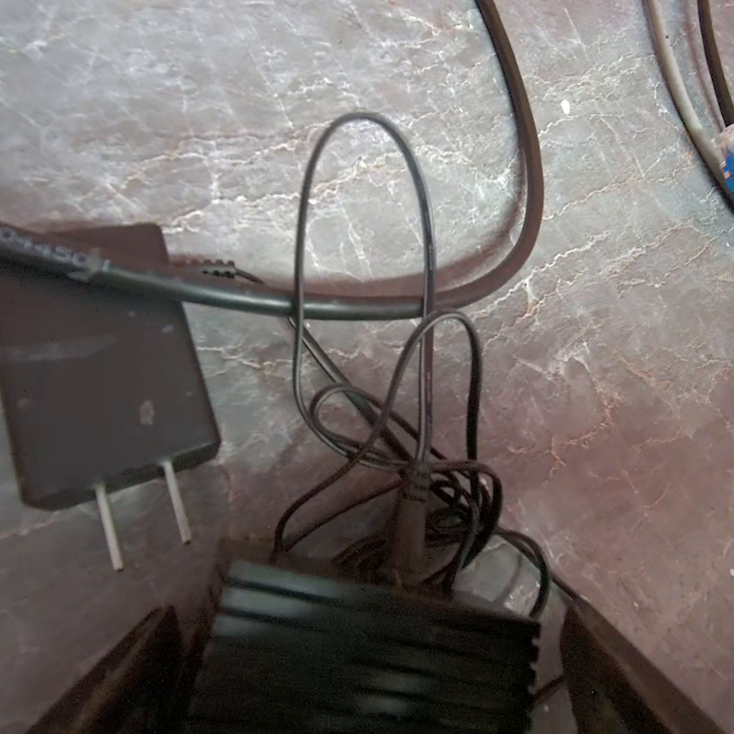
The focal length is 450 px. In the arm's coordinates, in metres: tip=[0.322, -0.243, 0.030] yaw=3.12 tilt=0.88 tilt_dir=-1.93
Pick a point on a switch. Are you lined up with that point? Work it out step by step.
Switch: at (360, 667)
Where the gripper would land, going straight down: (367, 632)
Offset right in the image: about -0.008 m
Offset up in the image: about -0.002 m
Image right, in the arm's axes = (cos(yaw), sin(yaw)) = (cos(3.12), sin(3.12)) = (-1.000, 0.022)
Image up, in the arm's axes = (-sin(yaw), cos(yaw)) = (-0.022, -1.000)
Move = offset right * image right + offset up * image up = -0.008 * (-1.000, 0.022) + (-0.002) * (-0.022, -1.000) = (0.008, 0.002) m
Goal = tip + move = (0.322, -0.243) + (0.008, 0.002) = (0.330, -0.241) m
Distance to move = sqrt(0.008^2 + 0.002^2) = 0.008 m
Lined up (within 0.02 m)? 0.008 < 0.02, so yes
